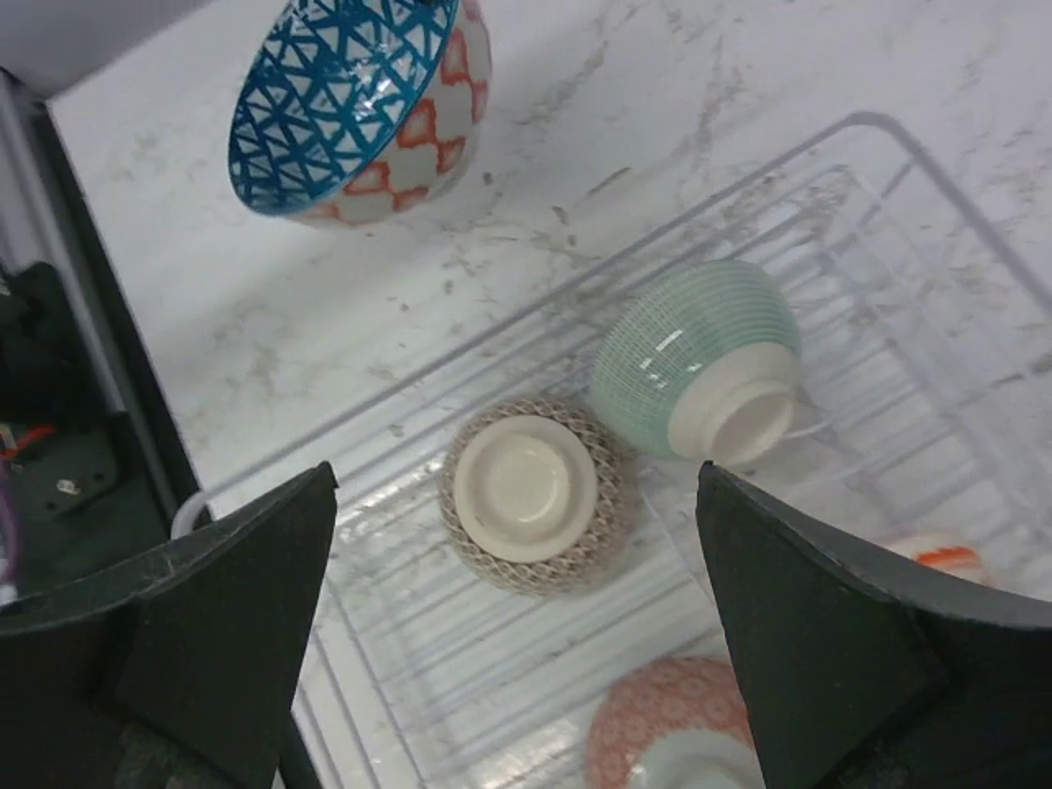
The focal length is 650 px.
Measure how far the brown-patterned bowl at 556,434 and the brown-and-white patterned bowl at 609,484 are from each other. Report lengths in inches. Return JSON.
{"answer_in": 1.5}

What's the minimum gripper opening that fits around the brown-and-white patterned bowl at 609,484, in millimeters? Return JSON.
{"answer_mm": 103}

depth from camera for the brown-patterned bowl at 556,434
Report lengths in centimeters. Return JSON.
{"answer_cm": 32.5}

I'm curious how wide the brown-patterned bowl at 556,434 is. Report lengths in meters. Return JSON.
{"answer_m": 0.103}

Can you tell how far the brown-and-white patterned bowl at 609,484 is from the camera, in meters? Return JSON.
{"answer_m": 0.328}

